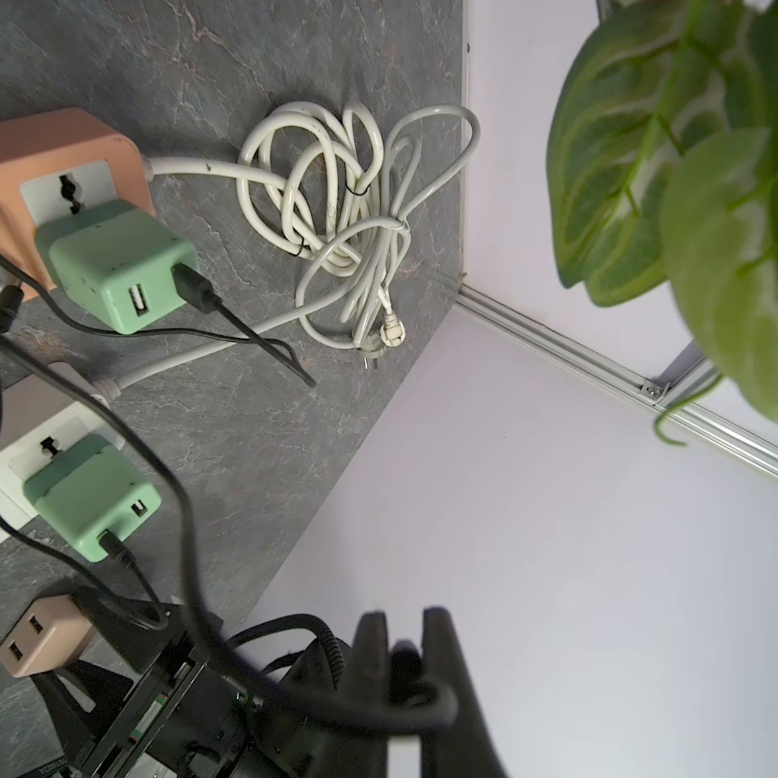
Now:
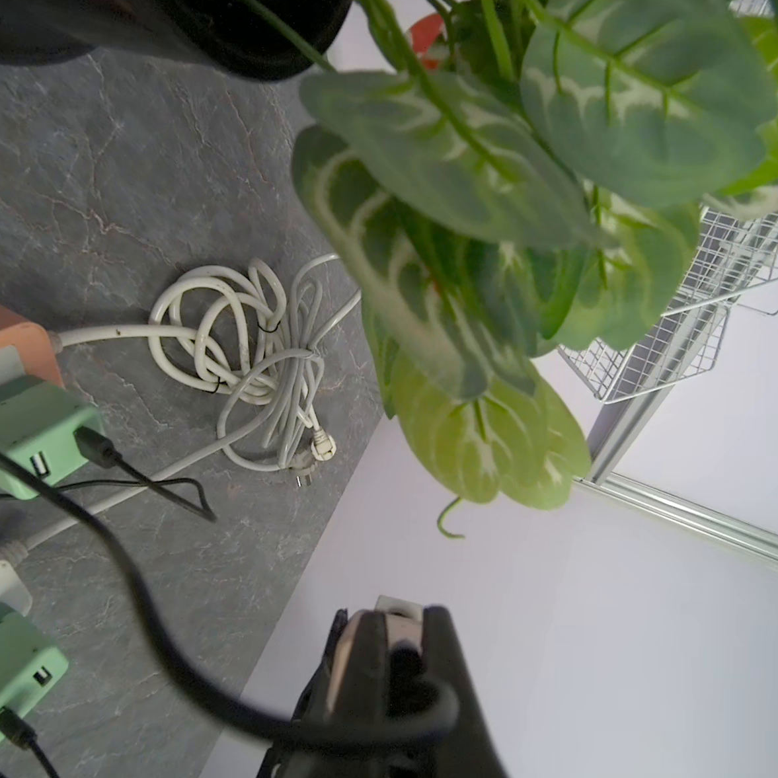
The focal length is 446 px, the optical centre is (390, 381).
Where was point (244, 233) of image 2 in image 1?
[343, 66]
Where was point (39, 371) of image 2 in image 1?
[131, 197]
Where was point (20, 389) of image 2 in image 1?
[113, 213]
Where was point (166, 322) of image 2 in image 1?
[255, 165]
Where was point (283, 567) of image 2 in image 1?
[341, 443]
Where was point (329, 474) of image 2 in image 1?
[392, 361]
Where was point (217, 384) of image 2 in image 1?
[301, 247]
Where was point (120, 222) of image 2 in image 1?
[214, 27]
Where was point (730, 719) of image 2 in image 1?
[761, 653]
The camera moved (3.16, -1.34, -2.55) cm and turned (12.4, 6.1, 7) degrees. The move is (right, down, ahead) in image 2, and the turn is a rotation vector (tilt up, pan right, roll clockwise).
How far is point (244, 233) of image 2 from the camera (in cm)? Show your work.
Match in image 1: (343, 66)
Lens distortion: small, but non-square pixels can throw off triangulation
Depth ~ 36.1 cm
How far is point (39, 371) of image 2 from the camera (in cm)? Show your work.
Match in image 1: (131, 197)
Lens distortion: small, but non-square pixels can throw off triangulation
Depth ~ 21.6 cm
